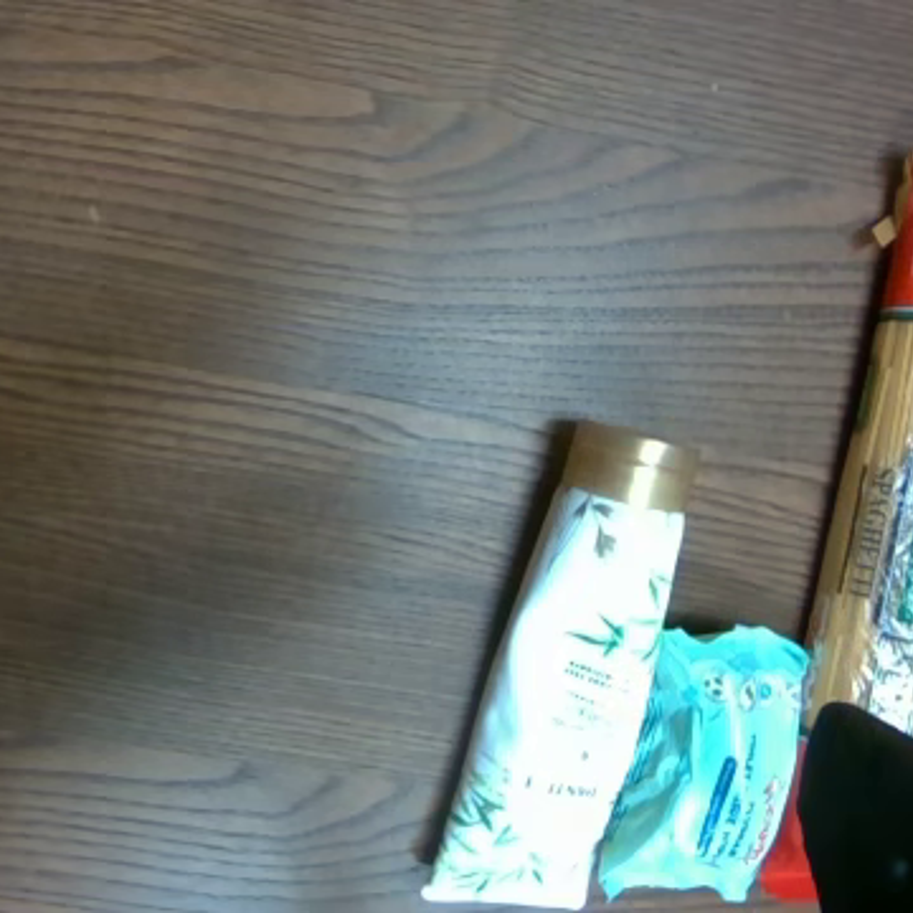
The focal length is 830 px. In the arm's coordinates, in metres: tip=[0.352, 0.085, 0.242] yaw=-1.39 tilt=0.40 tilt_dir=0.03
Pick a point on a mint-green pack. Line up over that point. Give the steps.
Mint-green pack: pixel (696, 820)
Going straight down, the gripper lands at: (312, 505)
Offset right in the image ≈ 0.155 m
Offset up in the image ≈ -0.125 m
Image right, in the arm's axes = (cos(yaw), sin(yaw)) = (cos(-1.39), sin(-1.39)) = (0.180, -0.984)
Image up, in the arm's axes = (-sin(yaw), cos(yaw)) = (0.984, 0.180)
Move = offset right × image right + offset up × image up = 0.155 × (0.180, -0.984) + (-0.125) × (0.984, 0.180) = (-0.095, -0.175) m
Goal = tip + move = (0.352, 0.085) + (-0.095, -0.175) = (0.257, -0.090) m
Length of the move = √((-0.095)² + (-0.175)²) = 0.199 m
Lined up before the move (within 0.02 m)? 0.199 ≥ 0.02, so no
